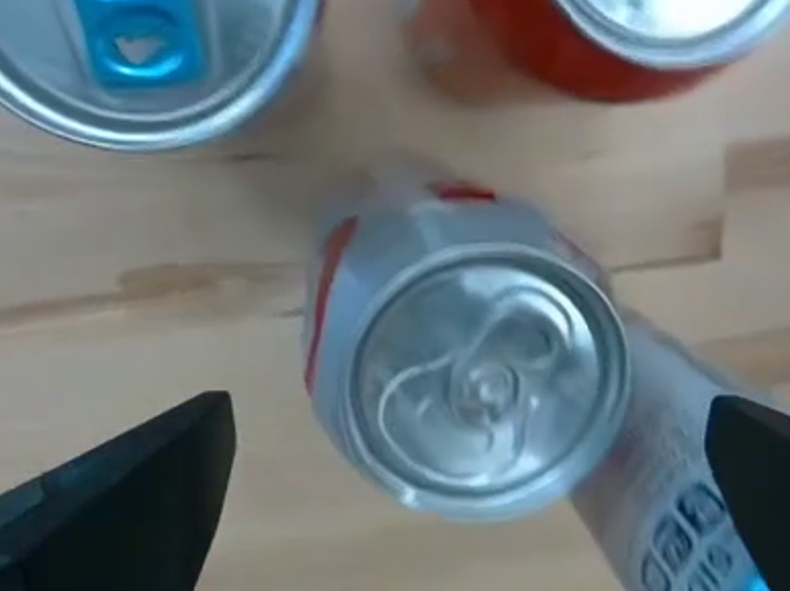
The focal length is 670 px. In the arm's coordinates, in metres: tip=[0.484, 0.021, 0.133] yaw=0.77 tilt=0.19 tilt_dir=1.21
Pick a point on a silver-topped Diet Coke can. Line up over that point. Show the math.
Silver-topped Diet Coke can: pixel (473, 387)
Going straight down, the gripper lands at: (461, 401)
Error right in the image ≈ 0.002 m
Error up in the image ≈ 0.002 m
Image right, in the arm's axes = (cos(yaw), sin(yaw)) = (cos(0.77), sin(0.77)) = (0.718, 0.696)
Image up, in the arm's axes = (-sin(yaw), cos(yaw)) = (-0.696, 0.718)
Move = error right * image right + error up * image up = 0.002 * (0.718, 0.696) + 0.002 * (-0.696, 0.718) = (0.000, 0.003) m
Goal = tip + move = (0.484, 0.021) + (0.000, 0.003) = (0.484, 0.024) m
Length of the move = sqrt(0.000^2 + 0.003^2) = 0.003 m
Lined up before the move (within 0.02 m)? 0.003 < 0.02, so yes
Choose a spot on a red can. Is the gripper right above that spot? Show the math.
Red can: pixel (653, 5)
Going straight down, the gripper lands at: (461, 401)
Error right in the image ≈ 0.029 m
Error up in the image ≈ 0.066 m
Image right, in the arm's axes = (cos(yaw), sin(yaw)) = (cos(0.77), sin(0.77)) = (0.718, 0.696)
Image up, in the arm's axes = (-sin(yaw), cos(yaw)) = (-0.696, 0.718)
Move = error right * image right + error up * image up = 0.029 * (0.718, 0.696) + 0.066 * (-0.696, 0.718) = (-0.025, 0.068) m
Goal = tip + move = (0.484, 0.021) + (-0.025, 0.068) = (0.459, 0.089) m
Length of the move = sqrt((-0.025)^2 + 0.068^2) = 0.072 m
Lined up (within 0.02 m)? 0.072 >= 0.02, so no
